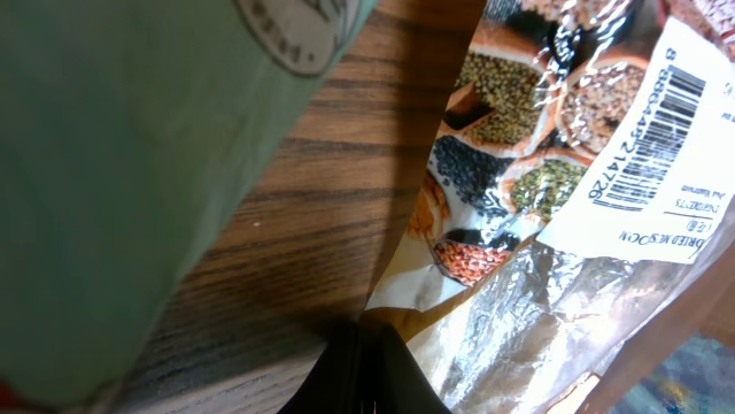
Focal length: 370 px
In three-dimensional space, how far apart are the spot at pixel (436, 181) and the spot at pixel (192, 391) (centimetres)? about 6.6 centimetres
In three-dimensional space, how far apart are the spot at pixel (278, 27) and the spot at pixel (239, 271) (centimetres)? about 4.1 centimetres
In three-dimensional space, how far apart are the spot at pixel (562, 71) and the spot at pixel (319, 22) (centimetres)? about 5.0 centimetres
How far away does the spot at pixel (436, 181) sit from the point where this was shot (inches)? about 3.1 inches
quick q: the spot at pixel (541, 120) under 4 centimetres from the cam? no
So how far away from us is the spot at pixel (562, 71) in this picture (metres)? about 0.075 metres
